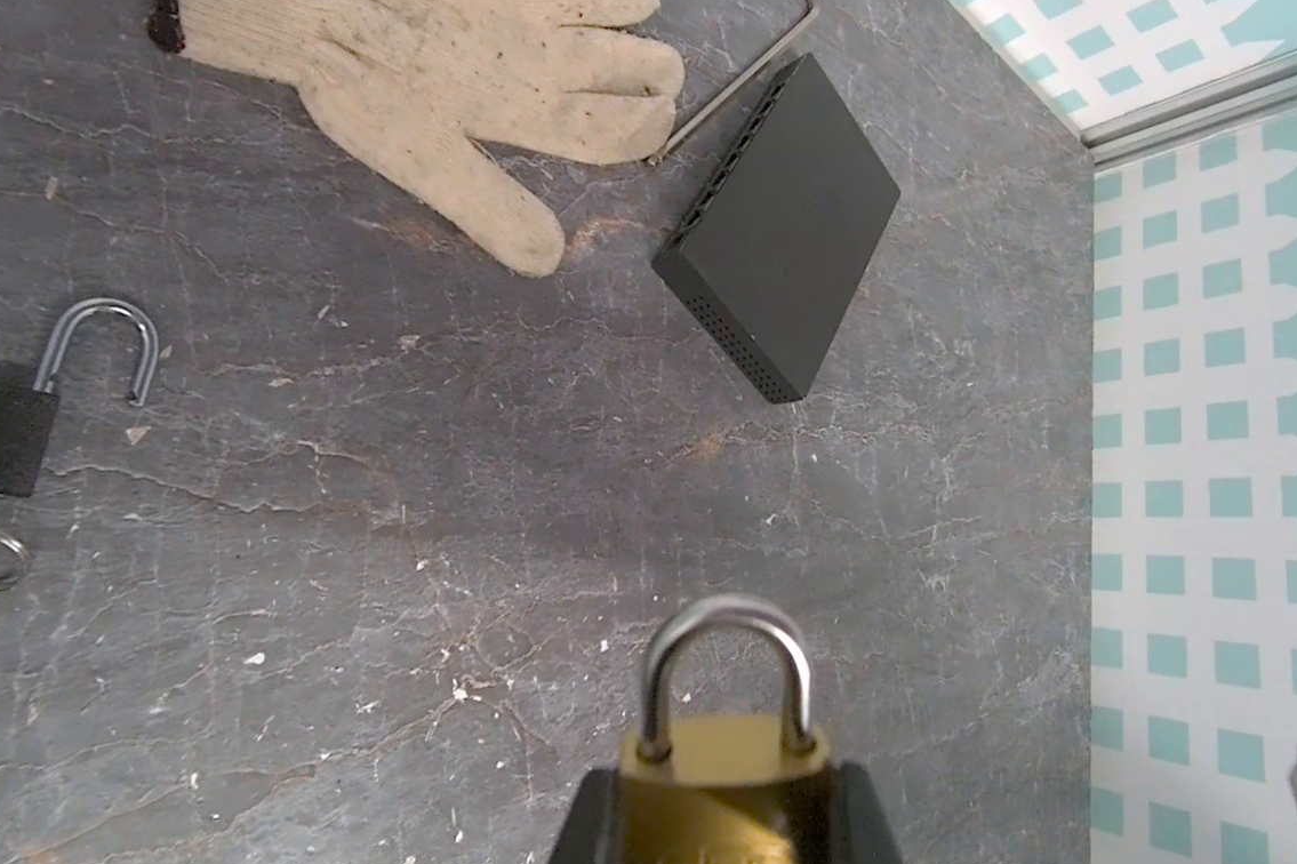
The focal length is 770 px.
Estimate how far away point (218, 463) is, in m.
0.25
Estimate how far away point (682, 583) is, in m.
0.36
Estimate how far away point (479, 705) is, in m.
0.29
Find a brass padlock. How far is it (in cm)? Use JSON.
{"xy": [725, 778], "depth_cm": 8.4}
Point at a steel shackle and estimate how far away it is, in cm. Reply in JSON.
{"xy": [664, 649], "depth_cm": 8.5}
